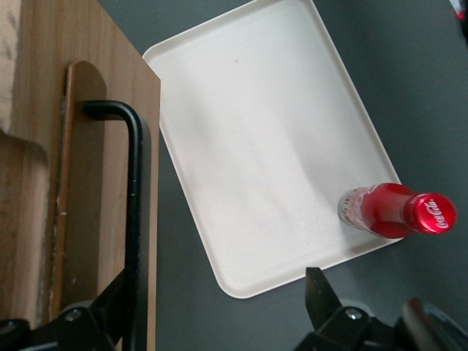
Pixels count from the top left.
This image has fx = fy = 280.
how far r the fingers from the black handle seen at (138,219)
Round it. Tell me briefly. approx 6 cm
